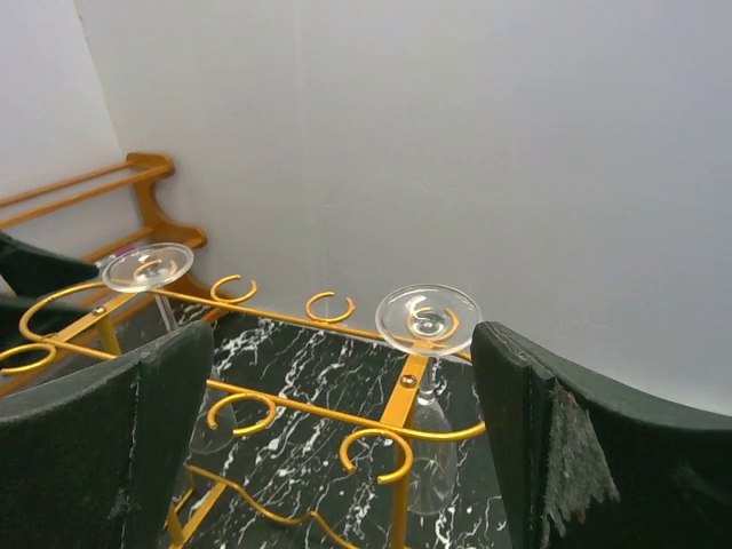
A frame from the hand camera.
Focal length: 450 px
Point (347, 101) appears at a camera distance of 648 mm.
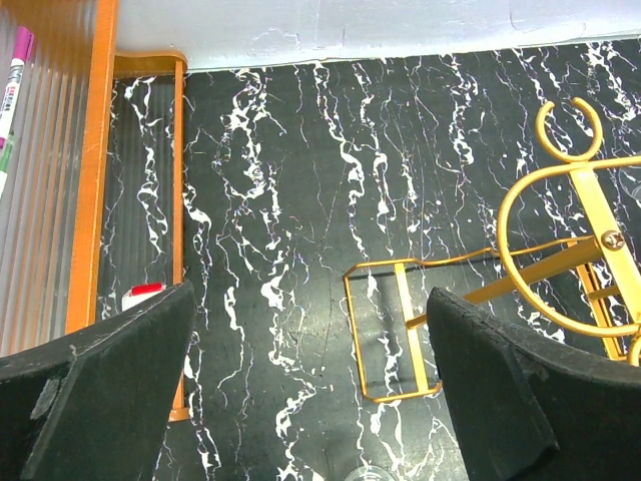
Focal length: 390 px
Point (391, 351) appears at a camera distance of 476 mm.
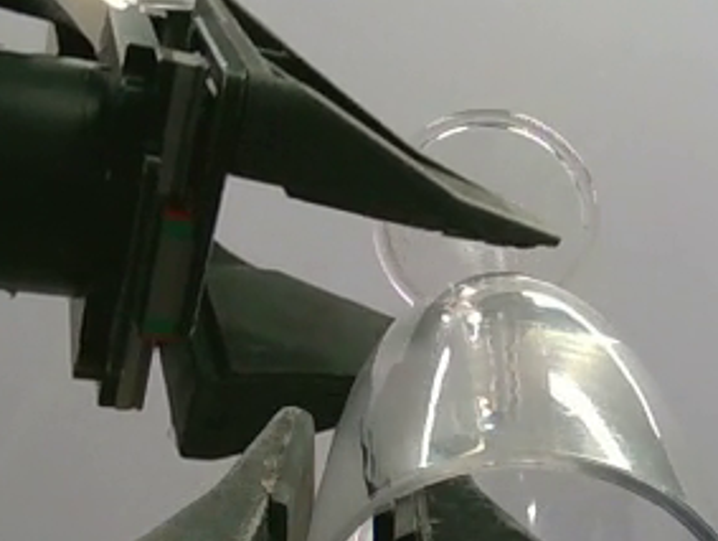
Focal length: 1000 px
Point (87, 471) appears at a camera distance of 663 mm.
